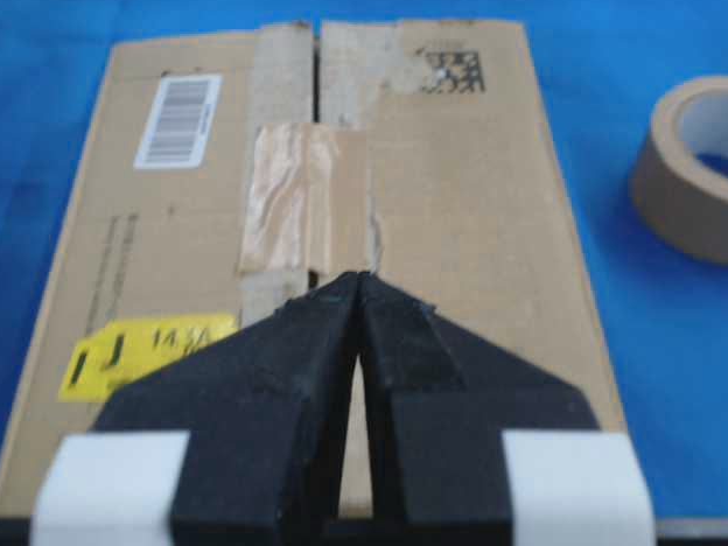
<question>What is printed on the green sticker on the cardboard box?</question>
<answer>The sticker is yellow, not green.</answer>
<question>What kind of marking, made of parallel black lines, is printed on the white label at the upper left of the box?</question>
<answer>Barcode</answer>
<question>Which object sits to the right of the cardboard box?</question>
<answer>A roll of tape</answer>
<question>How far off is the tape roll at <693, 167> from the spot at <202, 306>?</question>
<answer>Approx. 26.3 cm</answer>
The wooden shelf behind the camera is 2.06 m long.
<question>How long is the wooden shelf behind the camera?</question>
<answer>The wooden shelf is 2.06 m long.</answer>
